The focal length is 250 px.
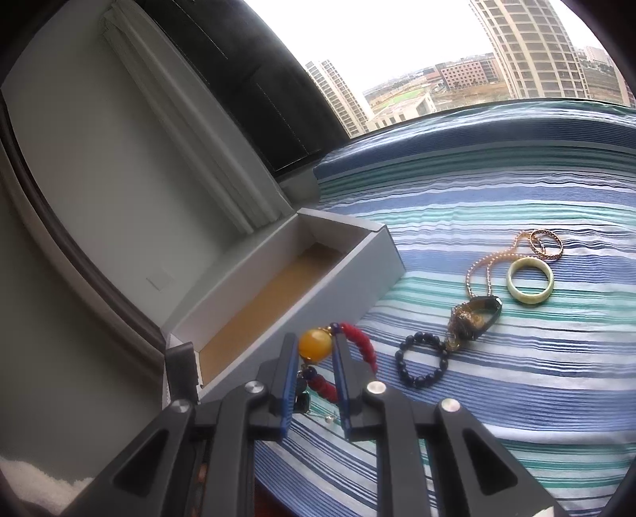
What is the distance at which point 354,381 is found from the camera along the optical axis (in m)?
0.081

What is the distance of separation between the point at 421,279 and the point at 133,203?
115.8cm

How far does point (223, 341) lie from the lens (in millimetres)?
539

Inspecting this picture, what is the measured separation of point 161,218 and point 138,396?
2.636ft

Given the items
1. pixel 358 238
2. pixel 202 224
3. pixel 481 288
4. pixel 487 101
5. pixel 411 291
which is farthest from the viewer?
pixel 202 224

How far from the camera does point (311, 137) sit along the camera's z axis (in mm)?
908

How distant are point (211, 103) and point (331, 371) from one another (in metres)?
0.997

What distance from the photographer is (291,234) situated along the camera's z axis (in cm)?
64.5

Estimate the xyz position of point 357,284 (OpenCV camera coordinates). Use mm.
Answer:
(60, 22, 369)

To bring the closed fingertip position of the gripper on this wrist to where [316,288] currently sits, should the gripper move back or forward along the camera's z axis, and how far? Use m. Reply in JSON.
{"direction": "forward", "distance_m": 0.215}

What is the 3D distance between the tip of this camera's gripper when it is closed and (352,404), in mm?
60

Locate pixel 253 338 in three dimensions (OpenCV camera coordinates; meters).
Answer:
(-0.136, 0.142, 0.487)

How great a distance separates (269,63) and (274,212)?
25.56 inches

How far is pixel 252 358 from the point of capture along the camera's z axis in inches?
12.31

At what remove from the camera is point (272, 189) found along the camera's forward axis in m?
0.960

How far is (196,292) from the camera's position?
97.0 cm

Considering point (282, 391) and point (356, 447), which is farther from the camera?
point (356, 447)

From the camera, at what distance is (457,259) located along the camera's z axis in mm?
358

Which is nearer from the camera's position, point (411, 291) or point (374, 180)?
point (411, 291)

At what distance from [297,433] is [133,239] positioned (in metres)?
1.071

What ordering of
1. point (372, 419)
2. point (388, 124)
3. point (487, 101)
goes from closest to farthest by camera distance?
1. point (372, 419)
2. point (487, 101)
3. point (388, 124)

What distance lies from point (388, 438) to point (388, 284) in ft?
1.176

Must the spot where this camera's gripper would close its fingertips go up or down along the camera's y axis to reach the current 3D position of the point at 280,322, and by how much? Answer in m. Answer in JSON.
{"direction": "down", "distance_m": 0.035}

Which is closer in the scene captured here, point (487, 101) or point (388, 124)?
point (487, 101)

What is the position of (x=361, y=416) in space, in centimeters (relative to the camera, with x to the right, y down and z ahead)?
(1.4, 4.6, 6.7)

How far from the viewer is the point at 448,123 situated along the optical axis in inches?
20.87

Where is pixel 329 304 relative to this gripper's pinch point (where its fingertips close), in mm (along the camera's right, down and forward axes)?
(15, 13, 223)
